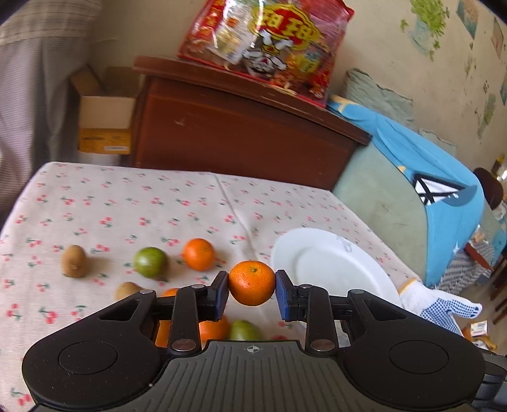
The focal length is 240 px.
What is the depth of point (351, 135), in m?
0.450
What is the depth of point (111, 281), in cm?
17.8
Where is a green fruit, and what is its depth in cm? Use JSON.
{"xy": [150, 260], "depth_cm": 18.8}
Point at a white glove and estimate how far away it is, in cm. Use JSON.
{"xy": [437, 306], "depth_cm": 27.1}
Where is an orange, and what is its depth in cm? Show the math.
Location: (252, 280)
Endpoints: (251, 260), (251, 305)
Size in the image = 305 - 260 = 45 px
Real size: about 2.8 cm
Distance = focal length * real size / size in the image = 240 * 2.8 / 45 = 14.9 cm
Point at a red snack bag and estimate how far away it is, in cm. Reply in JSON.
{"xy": [284, 43], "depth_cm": 40.7}
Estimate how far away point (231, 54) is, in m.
0.437
